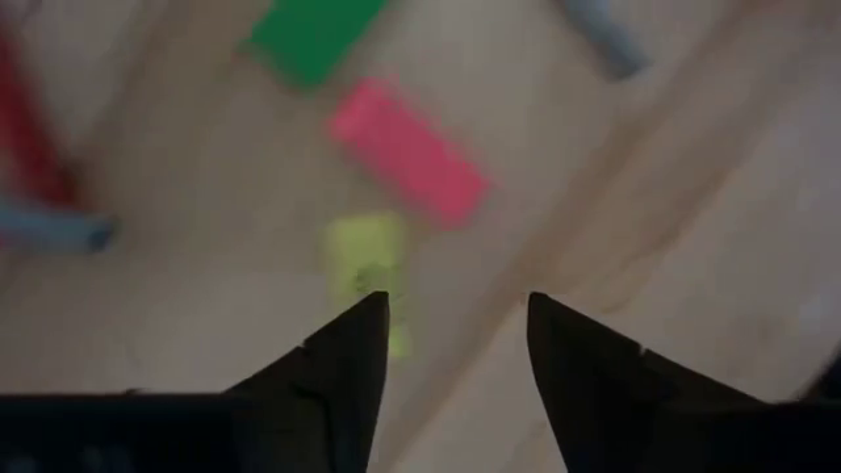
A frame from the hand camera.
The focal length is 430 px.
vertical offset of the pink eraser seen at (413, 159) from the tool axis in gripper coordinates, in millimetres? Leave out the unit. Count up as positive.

34

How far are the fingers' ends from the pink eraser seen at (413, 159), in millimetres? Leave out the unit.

49

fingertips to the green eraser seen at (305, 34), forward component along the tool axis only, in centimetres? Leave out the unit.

2.7

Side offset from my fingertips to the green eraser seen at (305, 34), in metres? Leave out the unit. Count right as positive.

-0.041

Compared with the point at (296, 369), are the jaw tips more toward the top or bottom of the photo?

top

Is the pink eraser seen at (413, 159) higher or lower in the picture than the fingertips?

higher

